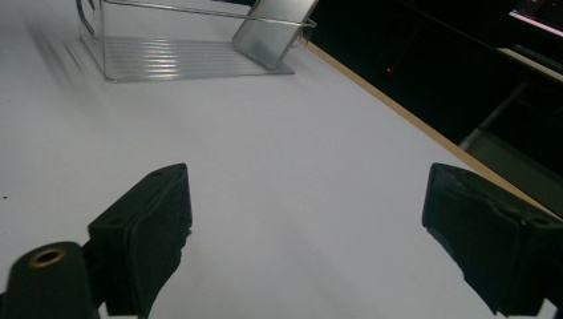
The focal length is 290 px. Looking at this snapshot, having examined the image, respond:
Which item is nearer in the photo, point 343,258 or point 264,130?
point 343,258

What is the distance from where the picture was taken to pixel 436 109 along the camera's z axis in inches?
62.76

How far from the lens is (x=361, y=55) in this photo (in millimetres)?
1536

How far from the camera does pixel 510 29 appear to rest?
49.61 inches

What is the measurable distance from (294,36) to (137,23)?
0.674ft

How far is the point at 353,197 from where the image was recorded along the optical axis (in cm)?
25.9

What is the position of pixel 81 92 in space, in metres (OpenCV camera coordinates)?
(-0.169, -0.057, 0.244)

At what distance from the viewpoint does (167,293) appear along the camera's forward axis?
15.1 centimetres

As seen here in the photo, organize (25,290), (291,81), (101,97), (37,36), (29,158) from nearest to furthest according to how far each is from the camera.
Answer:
(25,290), (29,158), (101,97), (37,36), (291,81)

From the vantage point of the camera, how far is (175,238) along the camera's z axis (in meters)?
0.080

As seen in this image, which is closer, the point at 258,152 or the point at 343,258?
the point at 343,258

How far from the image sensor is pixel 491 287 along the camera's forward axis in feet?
0.219

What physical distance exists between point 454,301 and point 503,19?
152.4 centimetres

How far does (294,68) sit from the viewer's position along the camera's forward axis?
438 mm

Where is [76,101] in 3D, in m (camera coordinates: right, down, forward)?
(-0.167, -0.047, 0.234)

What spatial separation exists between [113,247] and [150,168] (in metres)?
0.160

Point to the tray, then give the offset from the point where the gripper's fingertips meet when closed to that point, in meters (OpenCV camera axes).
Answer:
[185,56], offset (-0.125, -0.132, 0.238)

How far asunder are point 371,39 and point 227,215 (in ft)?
5.015
